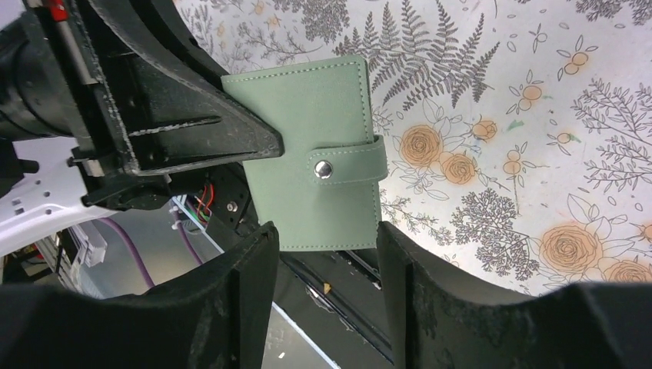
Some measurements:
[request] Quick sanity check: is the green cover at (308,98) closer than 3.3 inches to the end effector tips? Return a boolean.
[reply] True
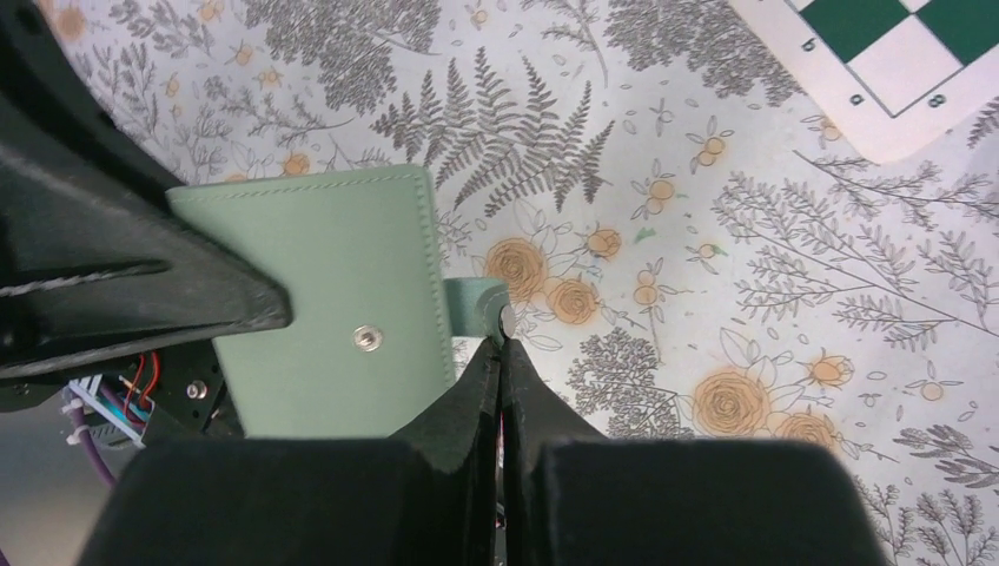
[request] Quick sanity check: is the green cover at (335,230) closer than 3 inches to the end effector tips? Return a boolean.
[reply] True
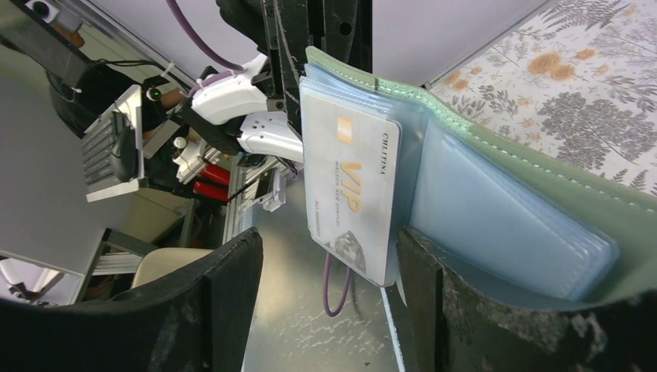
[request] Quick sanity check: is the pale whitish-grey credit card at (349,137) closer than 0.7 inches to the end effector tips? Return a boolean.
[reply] False
